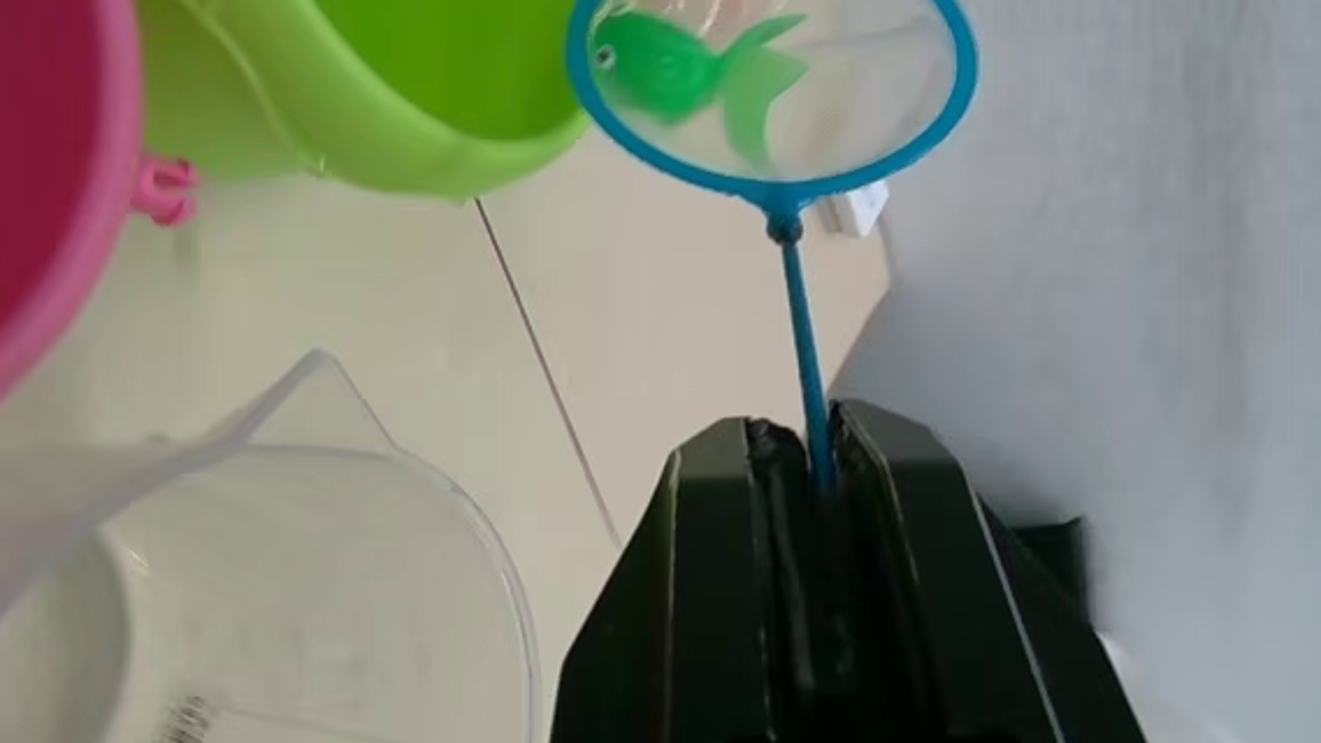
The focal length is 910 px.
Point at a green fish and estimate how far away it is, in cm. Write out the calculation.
Pixel: (655, 70)
Opposite edges: (606, 90), (780, 92)
Apparent size = √((780 − 606)² + (92 − 90)²) = 174 px
True size ≈ 3.2 cm
Distance from the camera = focal length × true size / apparent size = 910 × 3.2 / 174 = 16.7 cm
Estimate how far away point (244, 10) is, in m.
0.14
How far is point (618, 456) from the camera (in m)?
0.38
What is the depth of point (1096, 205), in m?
0.58
